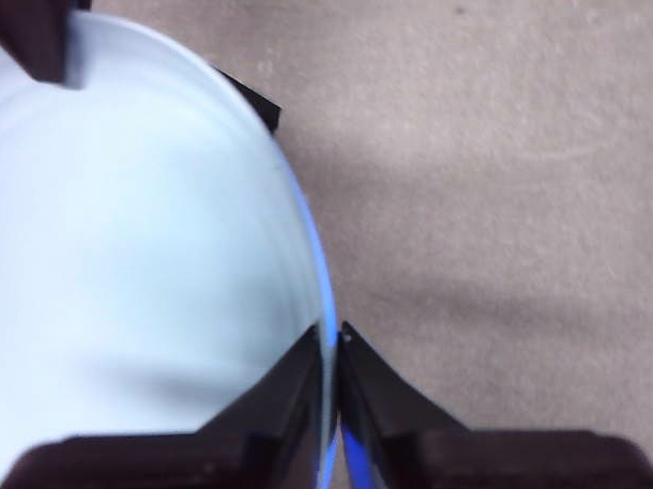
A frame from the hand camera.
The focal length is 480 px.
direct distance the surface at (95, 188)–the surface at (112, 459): 14 centimeters.
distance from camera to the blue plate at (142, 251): 17 centimeters.
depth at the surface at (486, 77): 29 centimeters.
